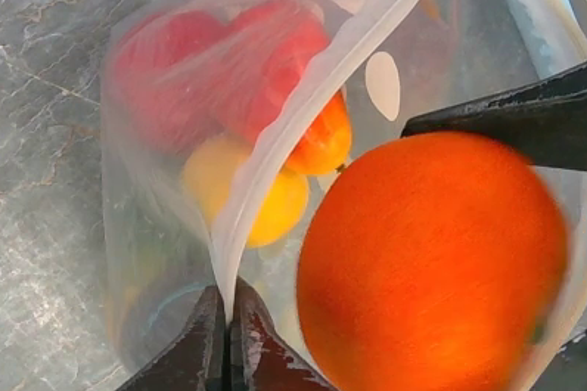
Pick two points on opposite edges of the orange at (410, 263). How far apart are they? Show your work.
Physical span ~ 5.5 cm
Edges: (316, 214), (534, 328)
Apparent span = sqrt((534 - 316)**2 + (328 - 214)**2) = 246 px
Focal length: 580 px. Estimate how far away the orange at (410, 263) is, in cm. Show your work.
Depth = focal length * physical span / apparent span = 580 * 5.5 / 246 = 13.0 cm
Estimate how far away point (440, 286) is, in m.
0.124
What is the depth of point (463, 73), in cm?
38.6
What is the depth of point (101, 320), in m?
0.370
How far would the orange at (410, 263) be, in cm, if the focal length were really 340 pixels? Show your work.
Depth = focal length * physical span / apparent span = 340 * 5.5 / 246 = 7.6 cm
